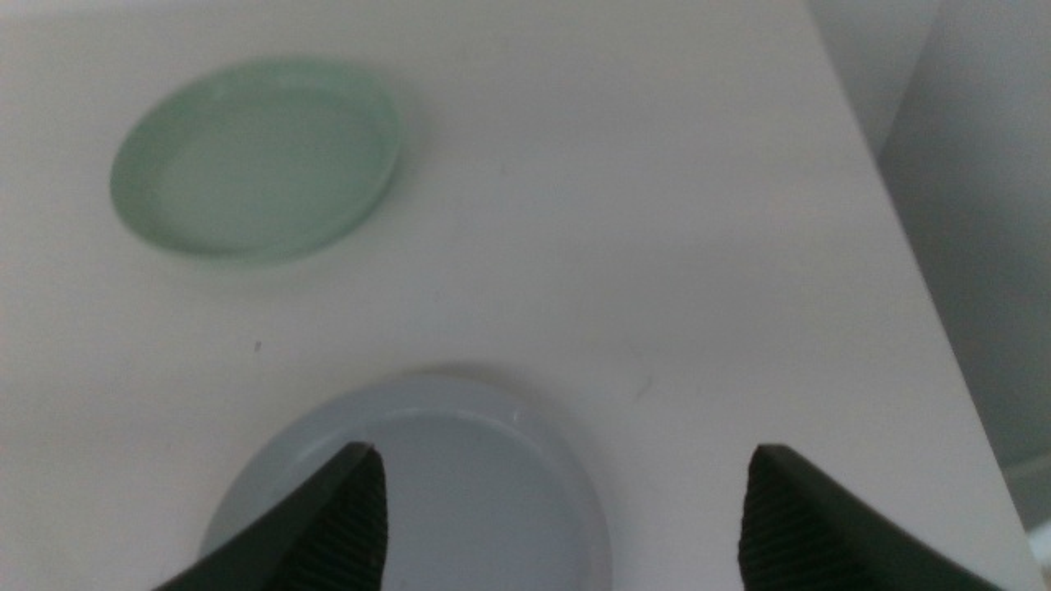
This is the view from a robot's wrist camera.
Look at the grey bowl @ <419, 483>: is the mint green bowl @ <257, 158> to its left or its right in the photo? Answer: left
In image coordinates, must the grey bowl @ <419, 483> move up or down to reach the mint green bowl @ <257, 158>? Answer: up
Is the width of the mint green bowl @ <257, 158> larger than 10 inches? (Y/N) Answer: N
